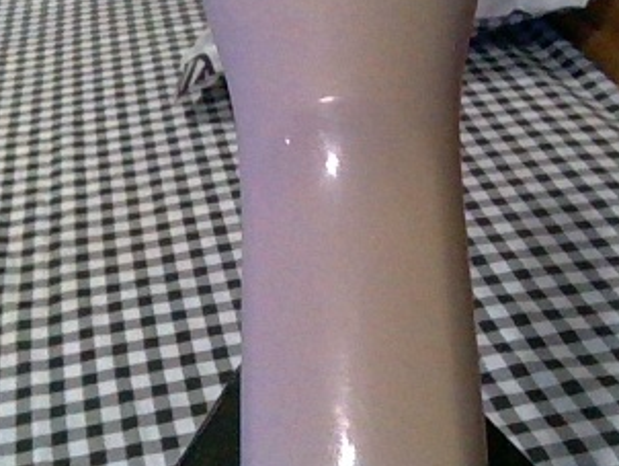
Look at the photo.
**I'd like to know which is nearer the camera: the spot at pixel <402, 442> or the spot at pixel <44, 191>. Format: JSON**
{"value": "spot at pixel <402, 442>"}

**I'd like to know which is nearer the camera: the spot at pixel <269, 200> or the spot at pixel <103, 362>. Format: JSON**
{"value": "spot at pixel <269, 200>"}

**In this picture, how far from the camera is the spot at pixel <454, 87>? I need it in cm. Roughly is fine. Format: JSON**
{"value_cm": 9}

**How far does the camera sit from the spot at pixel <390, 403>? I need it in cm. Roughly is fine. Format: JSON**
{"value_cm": 7}

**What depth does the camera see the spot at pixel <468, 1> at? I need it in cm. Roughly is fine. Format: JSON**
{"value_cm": 9}

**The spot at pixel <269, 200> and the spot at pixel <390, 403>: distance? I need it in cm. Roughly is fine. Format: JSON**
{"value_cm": 2}

